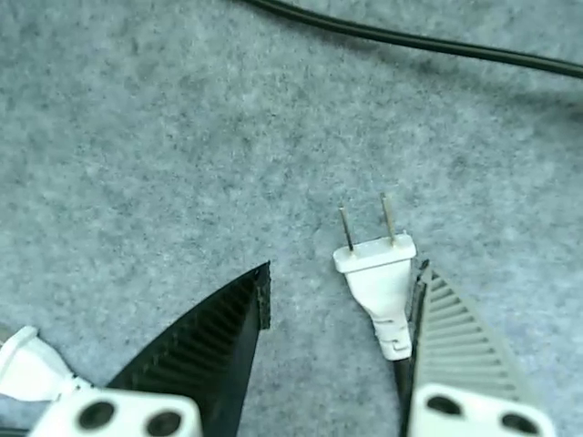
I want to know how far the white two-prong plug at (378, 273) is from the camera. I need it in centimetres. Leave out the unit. 12.9
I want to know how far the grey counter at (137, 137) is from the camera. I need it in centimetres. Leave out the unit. 13.4
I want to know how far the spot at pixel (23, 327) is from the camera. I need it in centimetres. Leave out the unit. 15.1
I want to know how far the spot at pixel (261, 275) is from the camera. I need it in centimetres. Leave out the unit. 12.1
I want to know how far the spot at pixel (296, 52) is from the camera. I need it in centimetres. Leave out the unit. 12.5
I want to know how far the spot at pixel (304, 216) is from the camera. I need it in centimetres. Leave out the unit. 13.5
